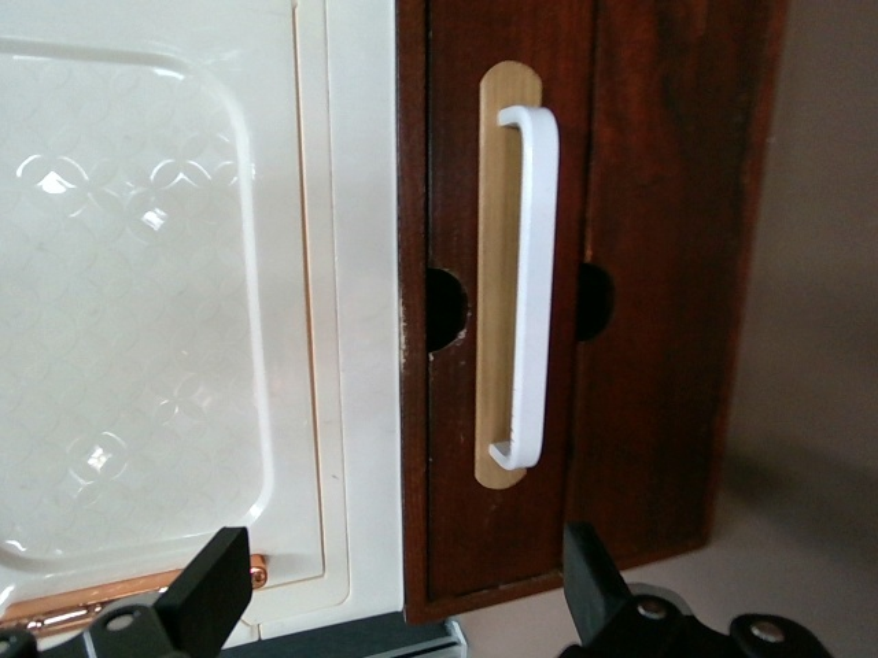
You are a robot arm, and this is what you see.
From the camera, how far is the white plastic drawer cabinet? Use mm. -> 219 mm.
